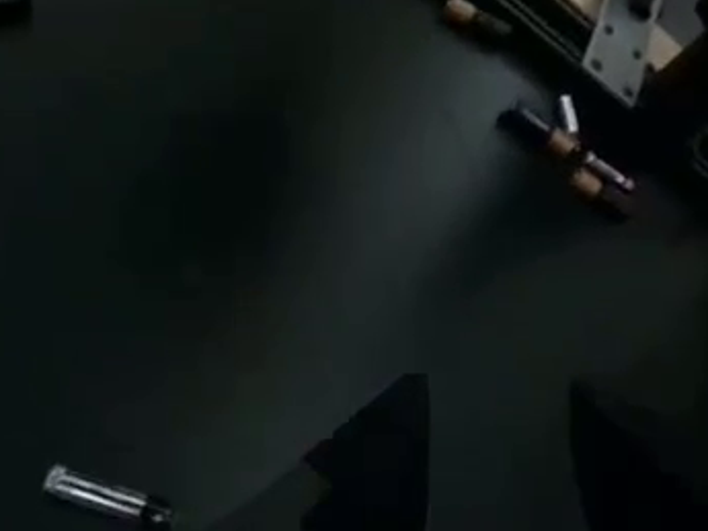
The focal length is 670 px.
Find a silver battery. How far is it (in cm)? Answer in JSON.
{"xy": [105, 499], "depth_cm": 22.5}
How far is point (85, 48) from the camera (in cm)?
29.9
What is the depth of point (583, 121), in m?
0.476
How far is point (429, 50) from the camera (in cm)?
42.4
